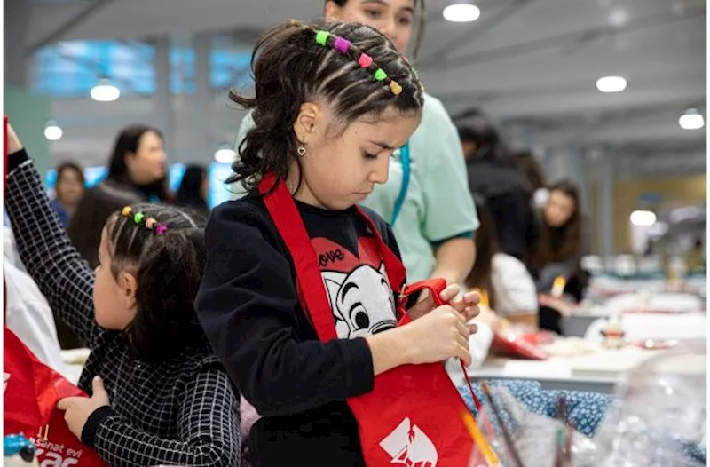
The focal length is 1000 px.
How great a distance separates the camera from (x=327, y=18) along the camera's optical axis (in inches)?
63.6

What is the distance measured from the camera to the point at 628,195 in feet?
66.8

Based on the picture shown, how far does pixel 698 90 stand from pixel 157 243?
1030cm

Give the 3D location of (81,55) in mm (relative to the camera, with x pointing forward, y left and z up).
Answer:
(10242, 2813, 1828)

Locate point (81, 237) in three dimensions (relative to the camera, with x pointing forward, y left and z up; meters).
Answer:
(3.05, 0.84, -0.01)

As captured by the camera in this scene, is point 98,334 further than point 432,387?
Yes

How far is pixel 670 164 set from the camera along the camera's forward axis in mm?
21578

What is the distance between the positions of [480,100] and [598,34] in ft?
11.4

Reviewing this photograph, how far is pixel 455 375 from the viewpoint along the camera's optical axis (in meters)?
2.46

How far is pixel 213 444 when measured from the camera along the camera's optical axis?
1.38 meters

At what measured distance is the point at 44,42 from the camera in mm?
7977

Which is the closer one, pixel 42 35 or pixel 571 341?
pixel 571 341

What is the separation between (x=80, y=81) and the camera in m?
11.5

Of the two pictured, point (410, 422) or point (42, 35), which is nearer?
point (410, 422)

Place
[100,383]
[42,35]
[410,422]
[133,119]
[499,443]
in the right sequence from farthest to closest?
[133,119] > [42,35] > [100,383] > [410,422] > [499,443]

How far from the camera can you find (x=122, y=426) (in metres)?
1.46

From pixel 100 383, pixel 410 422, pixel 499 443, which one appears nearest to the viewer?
pixel 499 443

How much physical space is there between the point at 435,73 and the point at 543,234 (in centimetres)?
482

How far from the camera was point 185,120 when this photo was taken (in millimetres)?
10695

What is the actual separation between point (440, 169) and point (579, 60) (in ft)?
28.3

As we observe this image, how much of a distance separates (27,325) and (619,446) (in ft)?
4.05

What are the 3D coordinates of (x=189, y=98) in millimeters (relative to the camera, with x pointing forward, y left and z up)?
(10008, 1662, 1350)

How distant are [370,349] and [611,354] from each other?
1.99 m
